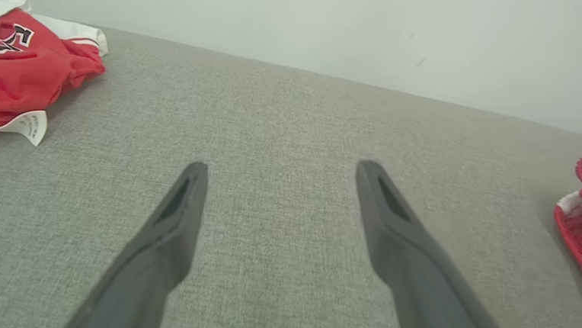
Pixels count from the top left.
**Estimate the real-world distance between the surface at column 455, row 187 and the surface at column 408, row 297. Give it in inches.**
About 9.6 in

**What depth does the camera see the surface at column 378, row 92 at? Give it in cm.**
About 42.9 cm

